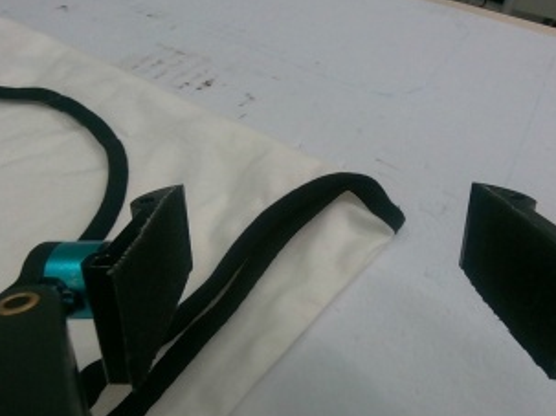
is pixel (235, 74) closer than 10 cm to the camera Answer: no
